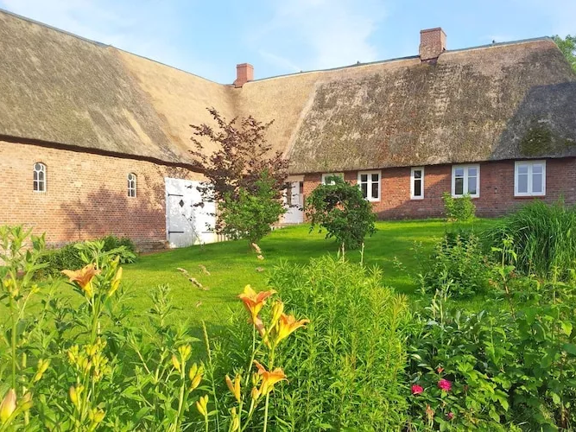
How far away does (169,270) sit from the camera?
38.2 feet

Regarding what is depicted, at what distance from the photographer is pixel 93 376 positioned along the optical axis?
1.62 meters

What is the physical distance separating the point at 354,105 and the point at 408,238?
13.5 meters

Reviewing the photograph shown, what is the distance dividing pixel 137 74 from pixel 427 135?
13498 millimetres

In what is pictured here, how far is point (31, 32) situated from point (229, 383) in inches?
841

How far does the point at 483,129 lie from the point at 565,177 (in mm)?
3631

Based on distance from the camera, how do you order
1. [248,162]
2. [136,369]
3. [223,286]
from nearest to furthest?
[136,369], [223,286], [248,162]

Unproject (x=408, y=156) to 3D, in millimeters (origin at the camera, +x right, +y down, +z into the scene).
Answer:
(5120, -2504, 21497)

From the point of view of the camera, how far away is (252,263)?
11063mm

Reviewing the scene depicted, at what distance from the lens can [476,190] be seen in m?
20.9

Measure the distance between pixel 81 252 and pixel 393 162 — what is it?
807 inches

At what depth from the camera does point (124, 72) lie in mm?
23060

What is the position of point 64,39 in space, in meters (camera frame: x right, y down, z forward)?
(-9.03, -7.13, 20.89)

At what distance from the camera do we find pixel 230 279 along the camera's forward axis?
30.4 ft

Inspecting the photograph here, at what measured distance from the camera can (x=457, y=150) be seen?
2067 cm

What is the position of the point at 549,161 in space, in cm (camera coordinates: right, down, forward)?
(1010, -212, 1946)

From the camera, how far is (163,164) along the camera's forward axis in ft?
68.5

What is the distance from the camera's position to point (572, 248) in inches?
282

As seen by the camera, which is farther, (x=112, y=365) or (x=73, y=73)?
(x=73, y=73)

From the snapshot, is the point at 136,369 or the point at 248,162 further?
the point at 248,162

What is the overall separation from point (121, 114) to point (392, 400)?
19.0 meters

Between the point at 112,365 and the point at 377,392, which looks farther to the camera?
the point at 377,392

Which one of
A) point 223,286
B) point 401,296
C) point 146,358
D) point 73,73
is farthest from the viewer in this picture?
point 73,73
